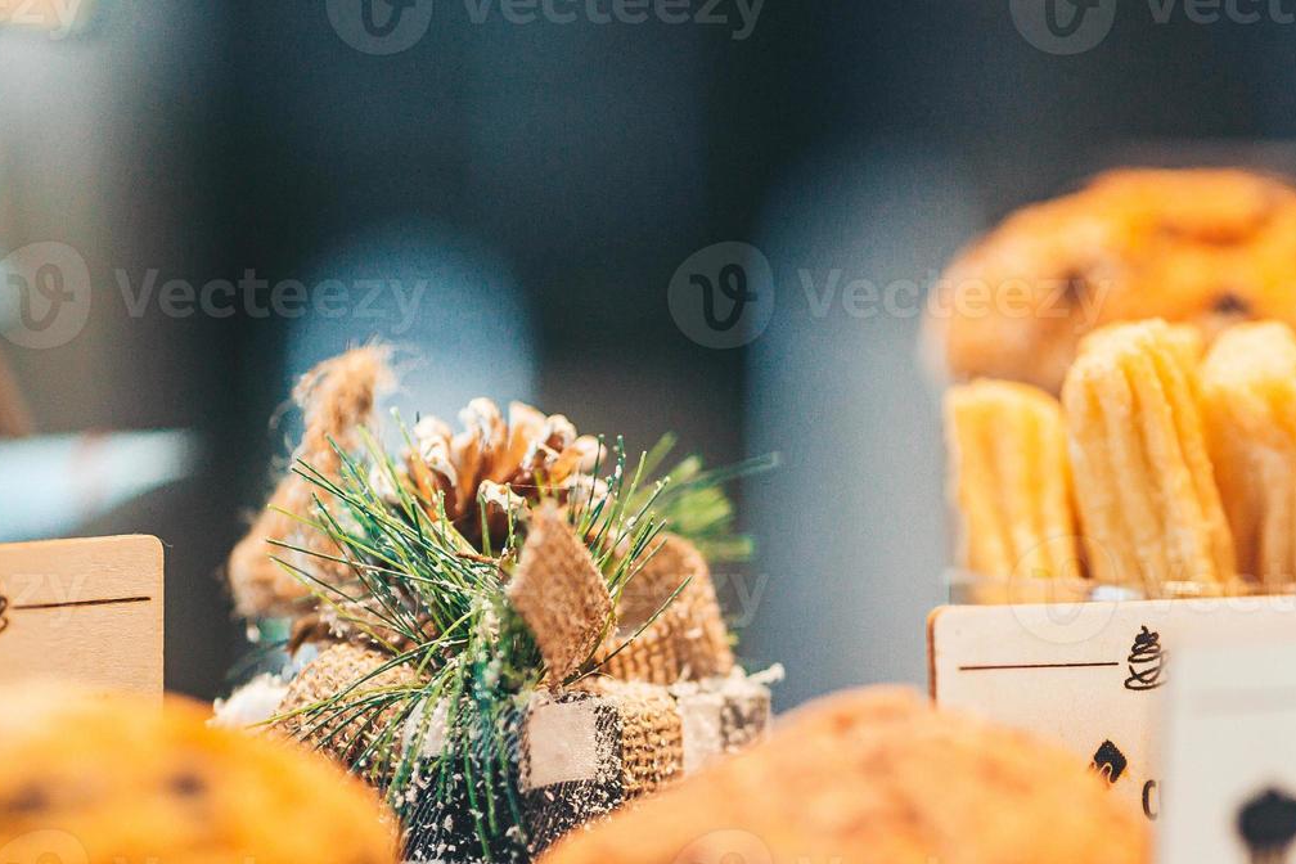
Tell me how far into the scene the point at (984, 769) sits, measured from the camera. [centimeters] about 43.8 cm
what is the distance from camera to the wooden sign card at (1096, 665) minus the distance to the point at (910, 779)
[centimeters] about 8.5 cm
In this picture, how far from the camera is the pine cone at (500, 466)? [centimeters] about 53.6 cm
